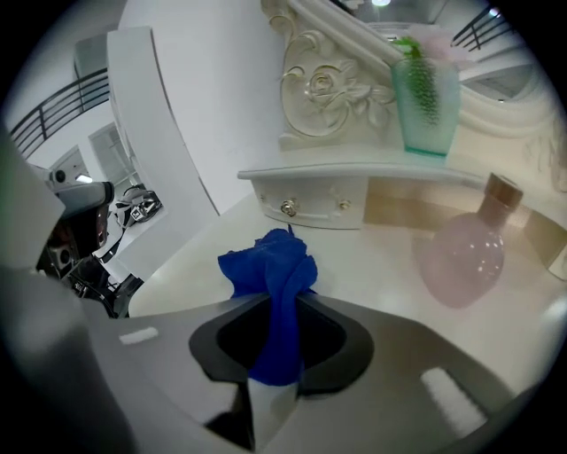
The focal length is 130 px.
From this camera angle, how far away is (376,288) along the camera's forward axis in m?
0.105

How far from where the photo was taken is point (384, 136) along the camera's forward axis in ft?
0.493

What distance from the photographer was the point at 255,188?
0.210 metres

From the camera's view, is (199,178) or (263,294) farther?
(199,178)

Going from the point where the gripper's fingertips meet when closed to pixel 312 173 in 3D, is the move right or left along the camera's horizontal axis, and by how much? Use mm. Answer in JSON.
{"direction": "right", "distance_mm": 35}

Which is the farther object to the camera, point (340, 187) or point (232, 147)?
point (232, 147)

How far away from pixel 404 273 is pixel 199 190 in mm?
878

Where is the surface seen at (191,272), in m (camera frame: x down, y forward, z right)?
(0.074, 0.182, -0.148)

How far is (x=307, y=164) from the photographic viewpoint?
131 millimetres

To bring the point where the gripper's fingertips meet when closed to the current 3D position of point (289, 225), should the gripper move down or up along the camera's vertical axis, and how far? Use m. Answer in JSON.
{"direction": "up", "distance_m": 0.054}

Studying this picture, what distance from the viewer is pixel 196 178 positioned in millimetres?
651

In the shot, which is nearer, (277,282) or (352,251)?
(277,282)

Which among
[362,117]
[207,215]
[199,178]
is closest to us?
[362,117]

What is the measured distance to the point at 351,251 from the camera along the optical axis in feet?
0.478

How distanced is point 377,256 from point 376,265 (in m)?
0.012

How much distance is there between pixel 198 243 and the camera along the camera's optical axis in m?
0.242

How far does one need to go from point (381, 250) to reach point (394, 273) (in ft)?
0.104

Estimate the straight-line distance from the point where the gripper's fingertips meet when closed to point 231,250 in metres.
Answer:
0.122

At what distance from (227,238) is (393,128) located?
323 millimetres

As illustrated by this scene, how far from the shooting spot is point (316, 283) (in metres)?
0.129

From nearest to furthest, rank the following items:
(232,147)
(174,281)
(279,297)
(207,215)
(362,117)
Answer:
(279,297) → (362,117) → (174,281) → (232,147) → (207,215)

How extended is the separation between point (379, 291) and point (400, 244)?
0.227 ft

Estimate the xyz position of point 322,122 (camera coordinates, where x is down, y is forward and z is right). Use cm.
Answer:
(-17.1, 18.4, 6.4)

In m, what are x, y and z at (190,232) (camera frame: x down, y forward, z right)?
(0.039, 0.687, -0.546)

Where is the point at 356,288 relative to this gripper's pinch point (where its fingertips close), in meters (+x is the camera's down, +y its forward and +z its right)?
(0.007, 0.006, 0.076)

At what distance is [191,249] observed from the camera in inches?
9.09

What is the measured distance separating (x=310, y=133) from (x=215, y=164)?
18.49 inches
